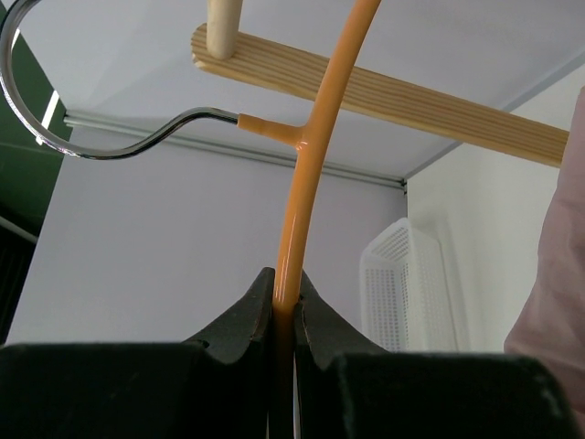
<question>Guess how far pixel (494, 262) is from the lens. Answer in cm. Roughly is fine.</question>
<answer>68cm</answer>
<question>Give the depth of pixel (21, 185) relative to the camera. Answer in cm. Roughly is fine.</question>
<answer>186cm</answer>
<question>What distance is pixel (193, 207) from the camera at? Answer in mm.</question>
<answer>944mm</answer>
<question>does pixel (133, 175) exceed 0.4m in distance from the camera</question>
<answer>Yes</answer>
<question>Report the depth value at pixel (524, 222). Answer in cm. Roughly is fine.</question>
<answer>63cm</answer>
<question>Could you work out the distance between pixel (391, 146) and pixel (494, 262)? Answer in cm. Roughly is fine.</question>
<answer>39cm</answer>
